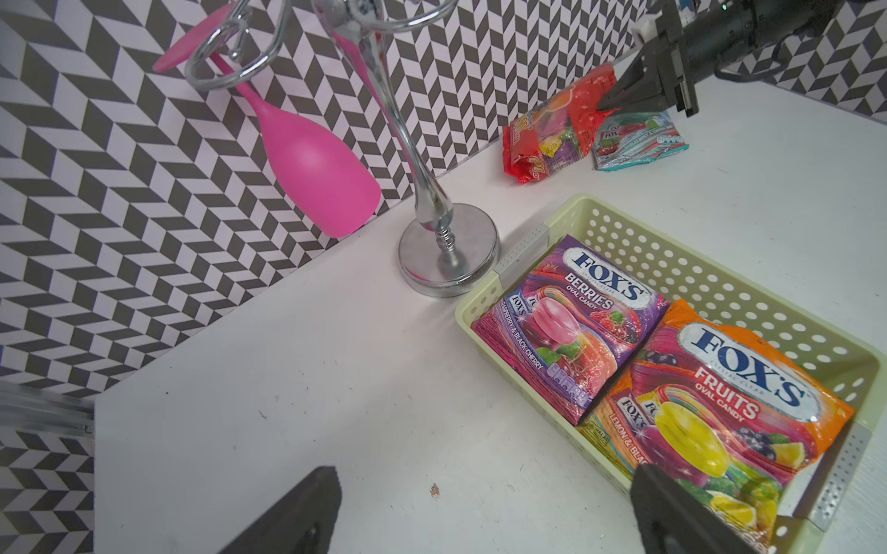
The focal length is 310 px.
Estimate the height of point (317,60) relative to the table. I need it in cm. about 20.8 cm
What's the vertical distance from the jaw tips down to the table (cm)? about 24.2 cm
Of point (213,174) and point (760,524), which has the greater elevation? point (213,174)
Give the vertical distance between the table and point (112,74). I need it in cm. about 26.1 cm
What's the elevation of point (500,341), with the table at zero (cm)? about 6.8 cm
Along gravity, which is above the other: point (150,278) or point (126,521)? point (150,278)
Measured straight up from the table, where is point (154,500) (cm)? about 0.0 cm
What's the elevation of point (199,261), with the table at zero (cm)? about 8.4 cm
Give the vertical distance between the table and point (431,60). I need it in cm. about 15.4 cm
